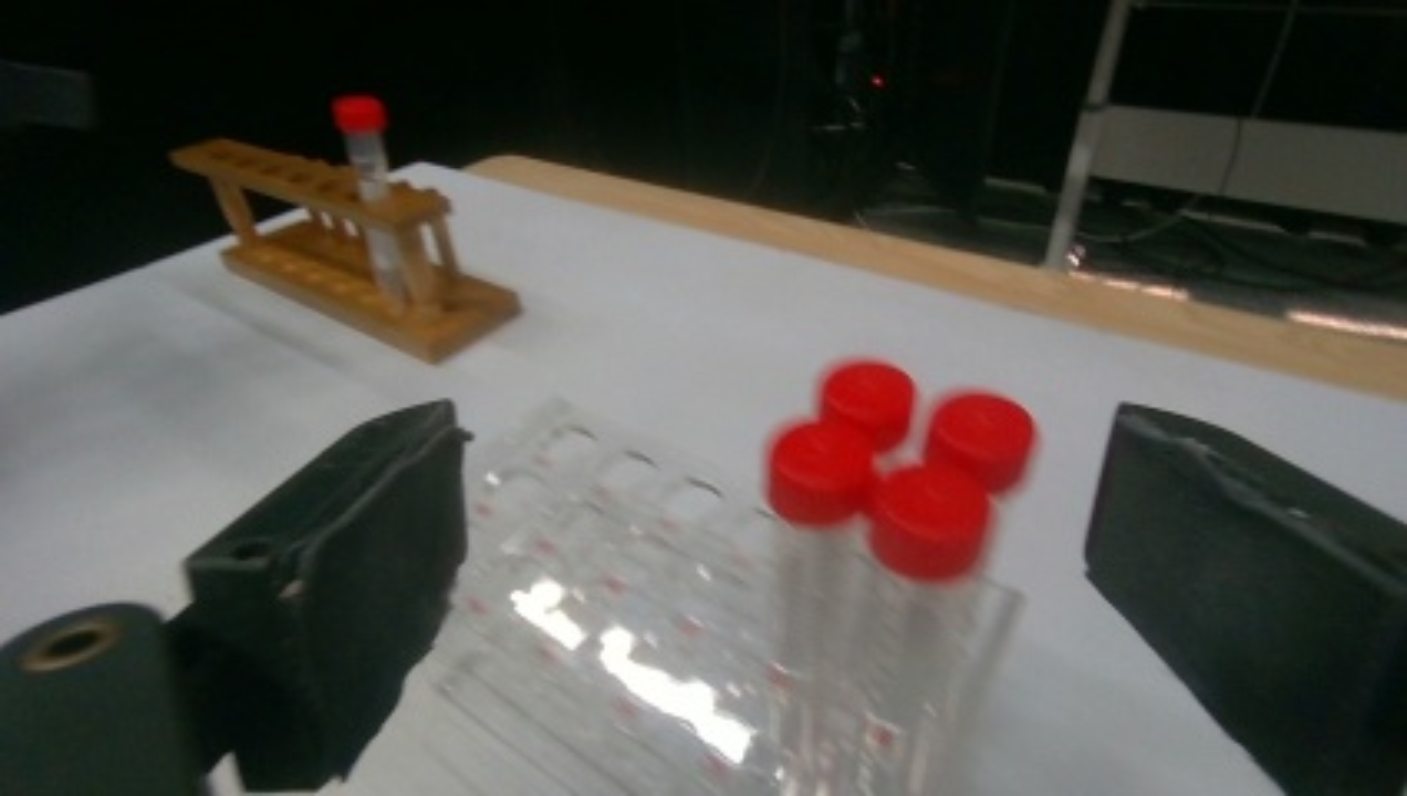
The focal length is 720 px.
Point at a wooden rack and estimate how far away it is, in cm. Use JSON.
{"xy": [306, 257], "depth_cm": 49.1}
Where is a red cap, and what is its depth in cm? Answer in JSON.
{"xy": [930, 499], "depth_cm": 12.2}
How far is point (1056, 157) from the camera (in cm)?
202.3
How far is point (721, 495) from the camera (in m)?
0.21
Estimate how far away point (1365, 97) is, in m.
1.50
